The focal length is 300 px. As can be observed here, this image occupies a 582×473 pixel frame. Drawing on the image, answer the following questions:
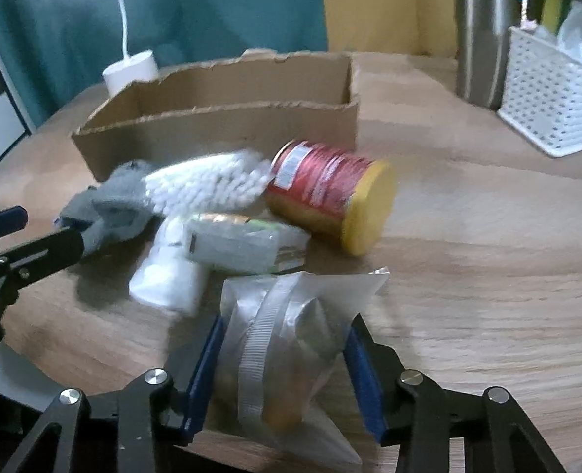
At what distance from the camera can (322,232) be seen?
0.17m

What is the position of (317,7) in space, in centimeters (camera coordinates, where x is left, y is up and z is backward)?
(-5.0, 39.7, -41.9)

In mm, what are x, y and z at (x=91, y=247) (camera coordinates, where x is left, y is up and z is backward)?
(137, -7, -177)

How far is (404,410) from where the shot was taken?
0.07 metres

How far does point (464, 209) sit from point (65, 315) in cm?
30.8

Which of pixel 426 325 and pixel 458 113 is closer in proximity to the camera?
pixel 426 325

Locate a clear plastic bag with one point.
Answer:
(286, 346)

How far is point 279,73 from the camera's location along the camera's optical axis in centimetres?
27.2

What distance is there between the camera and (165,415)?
2.48 inches

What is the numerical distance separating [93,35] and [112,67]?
0.25m

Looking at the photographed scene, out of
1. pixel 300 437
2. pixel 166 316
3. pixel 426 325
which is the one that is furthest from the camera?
pixel 166 316

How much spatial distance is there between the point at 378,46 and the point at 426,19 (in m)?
0.11

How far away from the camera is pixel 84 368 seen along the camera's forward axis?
0.15 meters

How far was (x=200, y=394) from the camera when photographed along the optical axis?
0.243 feet

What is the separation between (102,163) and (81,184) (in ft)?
0.26

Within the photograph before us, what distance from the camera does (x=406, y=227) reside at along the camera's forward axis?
19.5cm

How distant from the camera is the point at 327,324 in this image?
98 millimetres

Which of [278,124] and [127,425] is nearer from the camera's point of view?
[127,425]
